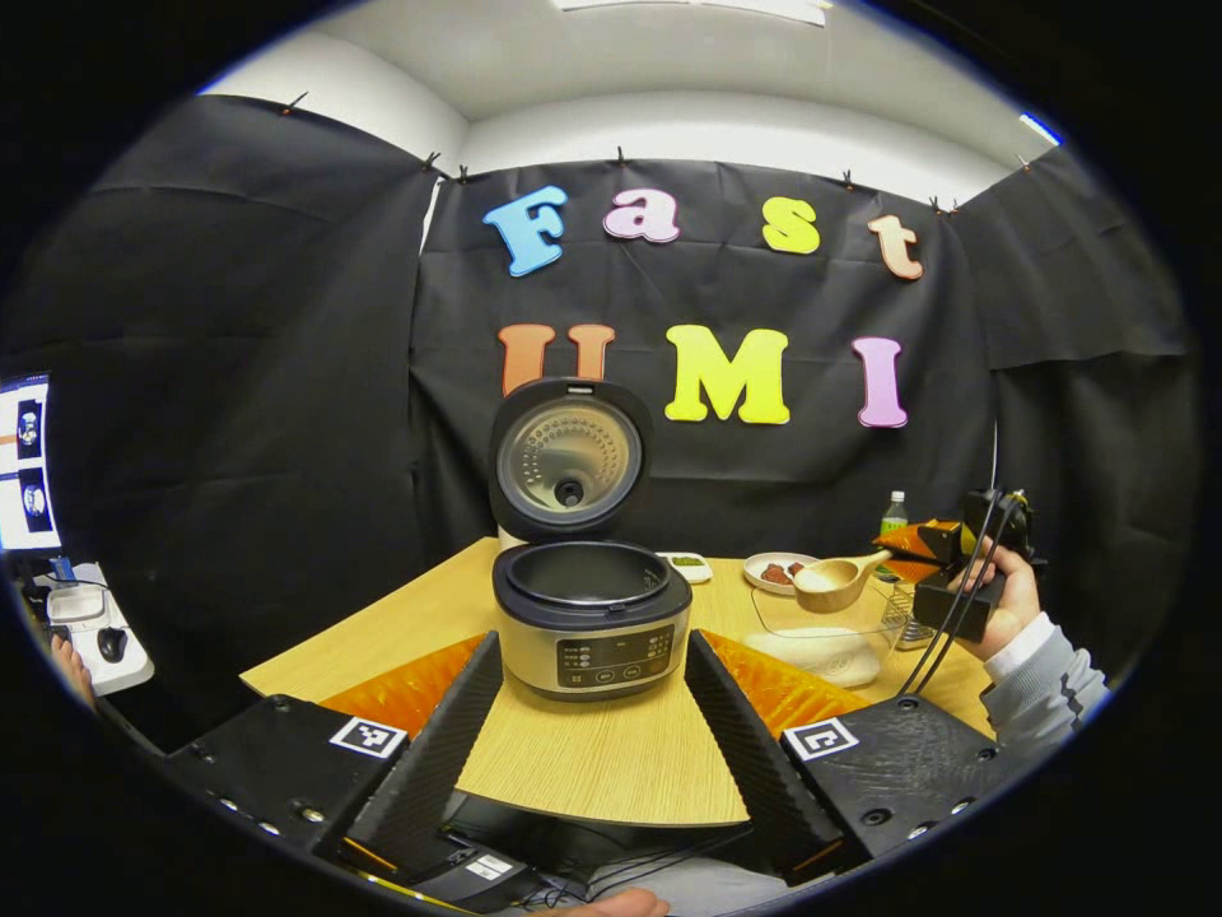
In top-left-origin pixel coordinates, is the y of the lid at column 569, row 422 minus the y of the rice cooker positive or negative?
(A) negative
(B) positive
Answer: A
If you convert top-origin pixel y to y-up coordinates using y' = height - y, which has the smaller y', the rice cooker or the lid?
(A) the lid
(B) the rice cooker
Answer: B
